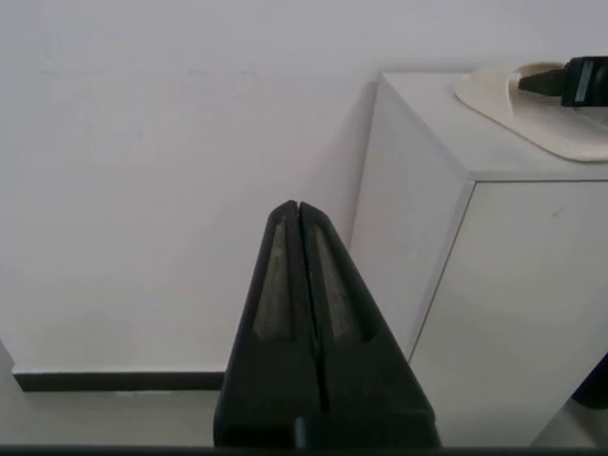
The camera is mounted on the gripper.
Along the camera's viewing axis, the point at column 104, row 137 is 55 cm out.
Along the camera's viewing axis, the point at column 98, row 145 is 56 cm out.
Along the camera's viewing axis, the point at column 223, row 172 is 61 cm out.
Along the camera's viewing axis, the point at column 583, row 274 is 39 cm out.
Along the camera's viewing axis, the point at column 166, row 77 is 52 cm out.
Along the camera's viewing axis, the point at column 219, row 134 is 57 cm out.
